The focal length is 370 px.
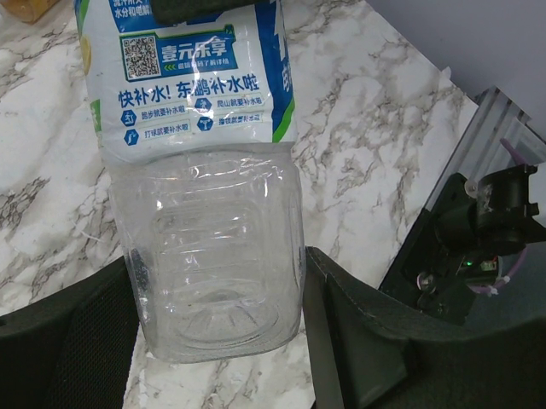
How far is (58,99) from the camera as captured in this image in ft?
1.297

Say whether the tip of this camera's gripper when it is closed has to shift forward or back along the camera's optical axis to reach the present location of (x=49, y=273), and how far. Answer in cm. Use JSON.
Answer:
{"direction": "forward", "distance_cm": 19.8}

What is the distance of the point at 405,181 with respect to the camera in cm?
55.4

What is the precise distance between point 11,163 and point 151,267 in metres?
0.340

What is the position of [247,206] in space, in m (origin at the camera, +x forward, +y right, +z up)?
(0.118, -0.008, -0.001)

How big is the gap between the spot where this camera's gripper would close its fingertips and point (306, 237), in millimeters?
325

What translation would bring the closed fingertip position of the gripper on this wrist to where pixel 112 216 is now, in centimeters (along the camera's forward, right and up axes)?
(23.5, -15.3, 0.8)

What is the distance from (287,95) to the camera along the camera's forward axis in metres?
0.114

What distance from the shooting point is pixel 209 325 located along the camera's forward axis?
0.122 metres

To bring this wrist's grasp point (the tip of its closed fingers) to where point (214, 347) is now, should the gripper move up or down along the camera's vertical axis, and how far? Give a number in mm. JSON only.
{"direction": "down", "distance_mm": 28}

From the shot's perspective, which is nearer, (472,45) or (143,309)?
(143,309)

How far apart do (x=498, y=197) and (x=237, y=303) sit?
410 mm

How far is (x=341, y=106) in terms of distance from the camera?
1.798 feet

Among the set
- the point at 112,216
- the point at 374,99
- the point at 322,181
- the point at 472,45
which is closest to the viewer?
the point at 112,216

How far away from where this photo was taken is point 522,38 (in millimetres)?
606

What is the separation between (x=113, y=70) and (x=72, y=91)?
0.367m

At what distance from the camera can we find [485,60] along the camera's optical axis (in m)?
0.655

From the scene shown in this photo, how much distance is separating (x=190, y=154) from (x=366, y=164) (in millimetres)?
454

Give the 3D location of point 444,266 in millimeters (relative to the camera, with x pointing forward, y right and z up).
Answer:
(519, 232, -84)

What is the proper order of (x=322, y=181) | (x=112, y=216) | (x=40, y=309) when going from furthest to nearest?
1. (x=322, y=181)
2. (x=112, y=216)
3. (x=40, y=309)

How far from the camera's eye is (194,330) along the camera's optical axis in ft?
0.397

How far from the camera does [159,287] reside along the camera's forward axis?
118 mm

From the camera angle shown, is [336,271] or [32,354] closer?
[32,354]

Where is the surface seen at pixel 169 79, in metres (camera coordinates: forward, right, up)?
(0.101, -0.029, 0.035)

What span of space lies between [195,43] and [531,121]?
0.773 meters

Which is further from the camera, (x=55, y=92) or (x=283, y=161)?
(x=55, y=92)

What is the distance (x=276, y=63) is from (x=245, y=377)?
1.188 ft
